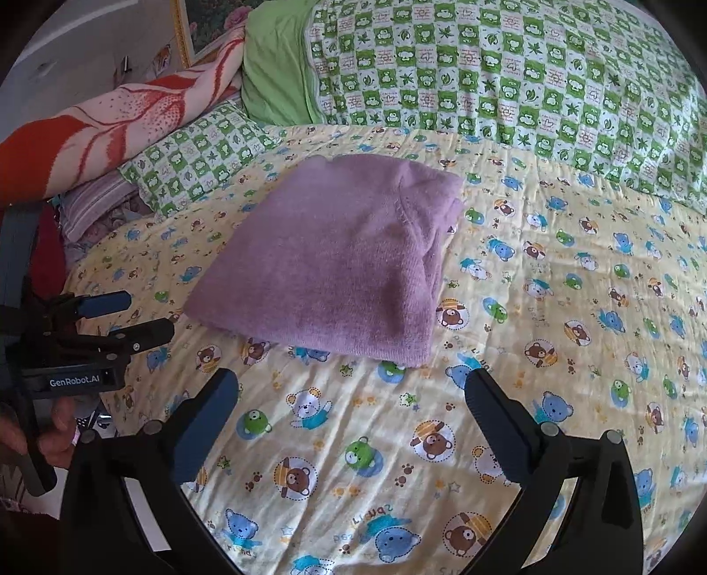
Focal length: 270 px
Operator: Can you tell how far the bedspread at pixel x=575, y=310 is from the camera (centimetres)?
Robot: about 20 cm
Operator: In three-dimensional space, how far apart are the bedspread at pixel x=575, y=310 and the surface at x=215, y=444 (centimetres)?
Robot: about 34 cm
Operator: I need the depth offset of the surface at x=199, y=133 relative to the surface at x=215, y=444, please. Answer in centimetres.
Robot: about 32 cm
Operator: Tell me how far into the scene the surface at x=296, y=409 sits, measured from the camera. Answer in centimetres.
Robot: about 19 cm
